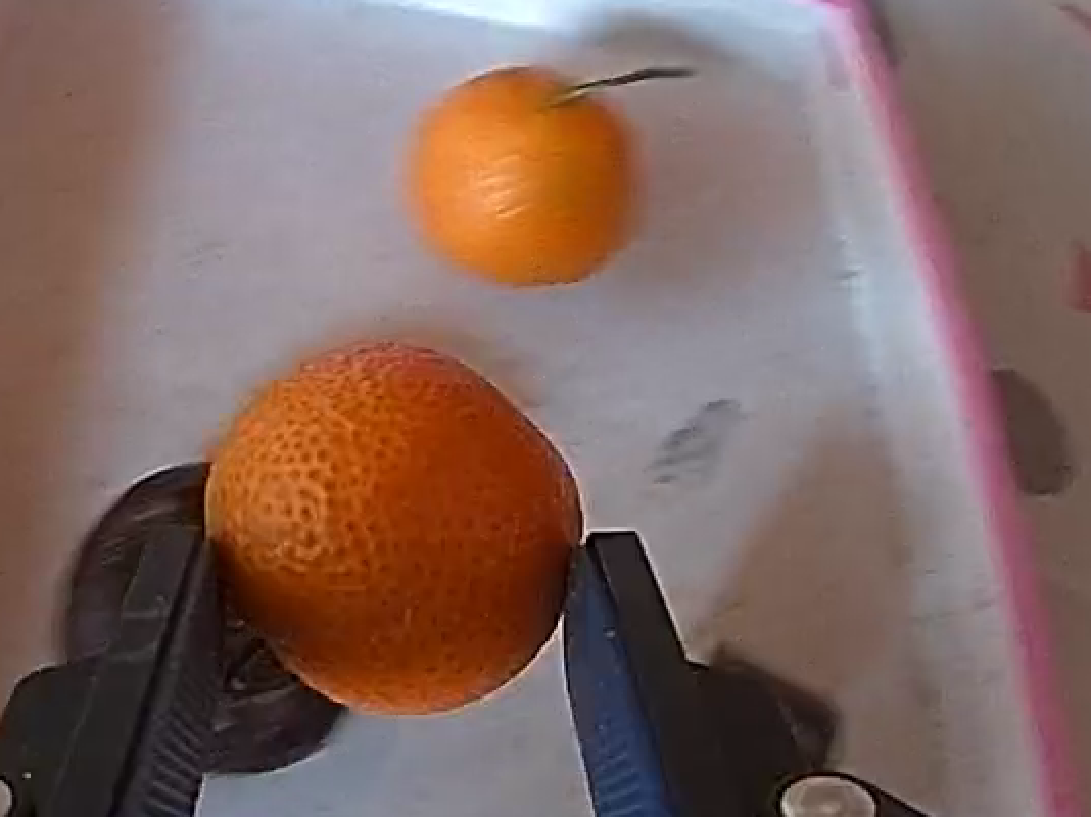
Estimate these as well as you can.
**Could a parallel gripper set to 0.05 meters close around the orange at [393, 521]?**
yes

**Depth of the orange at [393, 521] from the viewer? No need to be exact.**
0.11 meters

